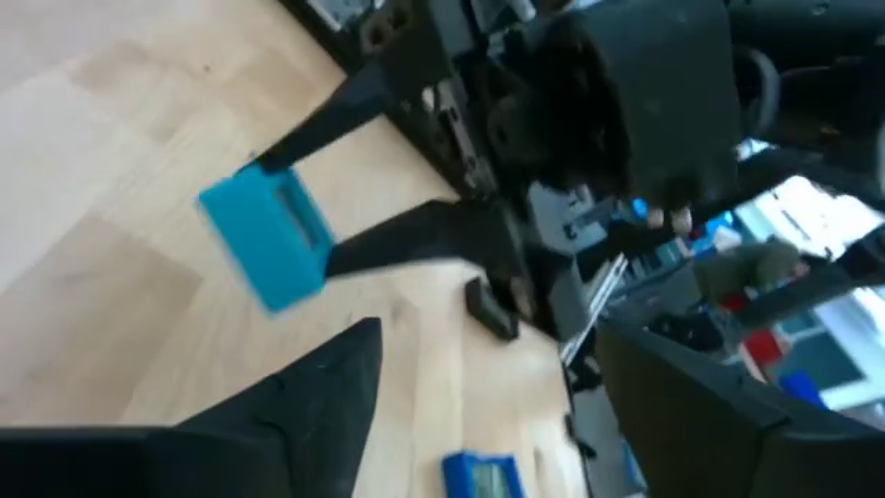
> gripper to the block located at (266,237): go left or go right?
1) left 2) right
1
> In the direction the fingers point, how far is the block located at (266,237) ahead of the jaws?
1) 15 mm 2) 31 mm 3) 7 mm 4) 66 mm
2
